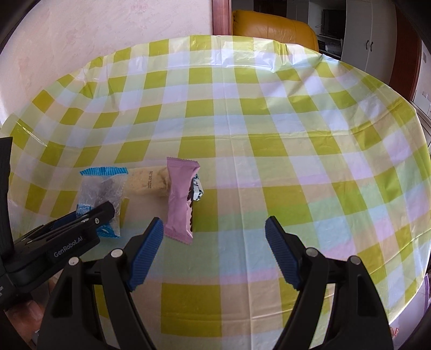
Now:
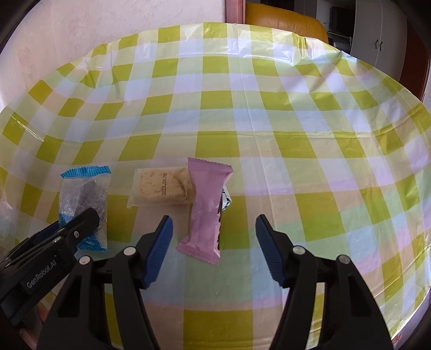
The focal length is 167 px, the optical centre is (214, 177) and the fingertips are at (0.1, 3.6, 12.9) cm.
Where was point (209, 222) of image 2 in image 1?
[181, 206]
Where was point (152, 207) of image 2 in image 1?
[140, 199]
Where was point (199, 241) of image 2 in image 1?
[174, 223]
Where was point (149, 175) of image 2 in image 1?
[139, 173]
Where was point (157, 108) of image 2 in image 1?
[148, 117]
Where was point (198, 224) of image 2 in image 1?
[173, 208]
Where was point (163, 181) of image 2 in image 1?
[149, 177]
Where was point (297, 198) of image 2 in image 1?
[264, 191]
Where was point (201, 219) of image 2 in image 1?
[175, 204]
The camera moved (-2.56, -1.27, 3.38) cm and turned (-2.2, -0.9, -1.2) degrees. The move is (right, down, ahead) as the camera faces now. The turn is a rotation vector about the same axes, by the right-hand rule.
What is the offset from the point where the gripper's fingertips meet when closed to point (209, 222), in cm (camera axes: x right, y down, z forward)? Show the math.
In image 1: (181, 206)
Lens distortion: small
Without the rotation = (181, 206) rotated by (2.2, 0.9, 1.2) degrees = (183, 199)
Disparity in x = 183 - 209 = -26 px
Pixels from centre = 183 - 214 = -31 px
Depth = (focal length · move right - pixels from centre · move ahead) / disparity = (167 · (-2.56) - (-31) · 3.38) / (-26) = (-427.52 - (-104.78)) / (-26) = -322.74 / (-26) = 12.4 cm
Right of the camera ≈ -0.4 cm
Down from the camera ≈ 3.5 cm
From the fingertips = (right, down, depth) - fingertips = (-0.4, 3.5, 12.4) - (0.1, 3.6, 12.9) = (-0.5, -0.1, -0.5) cm
Between the fingers? yes
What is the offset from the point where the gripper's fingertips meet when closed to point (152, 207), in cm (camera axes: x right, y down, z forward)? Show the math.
In image 1: (140, 199)
Lens distortion: small
Without the rotation = (140, 199) rotated by (2.2, 0.9, 1.2) degrees = (143, 191)
Disparity in y = 191 - 207 = -16 px
Pixels from centre = 191 - 177 = 14 px
Depth = (focal length · move down - pixels from centre · move ahead) / disparity = (167 · (-1.27) - 14 · 3.38) / (-16) = (-212.09 - 47.32) / (-16) = -259.41 / (-16) = 16.2 cm
Right of the camera ≈ -6.5 cm
Down from the camera ≈ 3.2 cm
From the fingertips = (right, down, depth) - fingertips = (-6.5, 3.2, 16.2) - (0.1, 3.6, 12.9) = (-6.6, -0.4, 3.3) cm
Between the fingers? no
